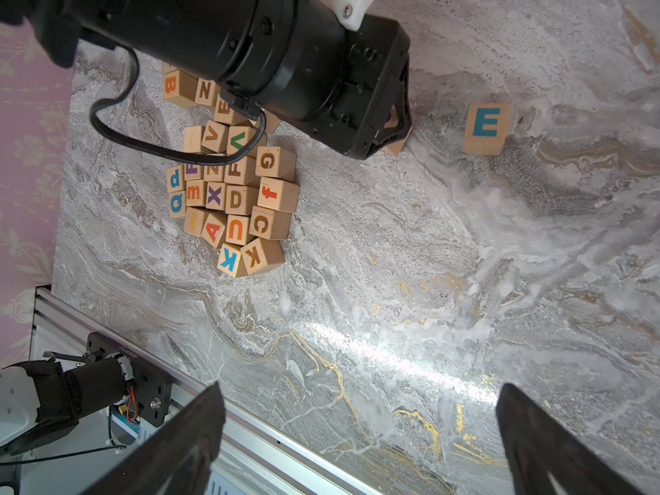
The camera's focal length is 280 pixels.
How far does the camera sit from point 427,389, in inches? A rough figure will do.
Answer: 10 inches
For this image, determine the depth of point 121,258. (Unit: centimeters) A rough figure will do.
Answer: 48 centimeters
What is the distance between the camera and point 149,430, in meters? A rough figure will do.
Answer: 0.44 meters
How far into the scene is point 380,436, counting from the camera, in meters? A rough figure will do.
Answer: 0.27 meters
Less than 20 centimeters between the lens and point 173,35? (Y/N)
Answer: Y
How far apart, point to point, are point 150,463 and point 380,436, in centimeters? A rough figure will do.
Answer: 26 centimeters
